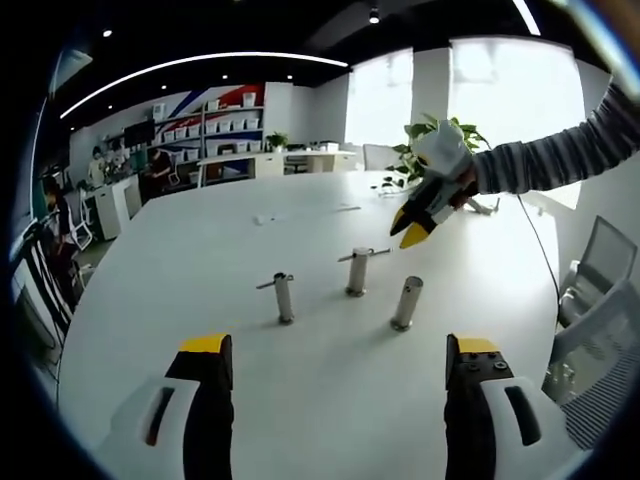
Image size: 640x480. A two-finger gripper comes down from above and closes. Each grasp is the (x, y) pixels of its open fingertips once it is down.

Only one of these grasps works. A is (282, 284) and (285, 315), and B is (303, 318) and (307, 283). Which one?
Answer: A

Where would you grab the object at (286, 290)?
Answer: [[264, 293], [305, 305]]

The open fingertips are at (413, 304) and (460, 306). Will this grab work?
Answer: No

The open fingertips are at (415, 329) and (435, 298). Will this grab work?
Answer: No

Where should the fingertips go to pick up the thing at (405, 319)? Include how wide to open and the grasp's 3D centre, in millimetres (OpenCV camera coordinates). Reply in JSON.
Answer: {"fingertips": [[380, 299], [432, 307]], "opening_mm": 59, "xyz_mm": [78, 63, 212]}

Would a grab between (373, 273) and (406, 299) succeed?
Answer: No

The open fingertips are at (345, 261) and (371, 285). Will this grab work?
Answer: Yes

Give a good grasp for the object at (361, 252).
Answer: [[333, 270], [377, 269]]

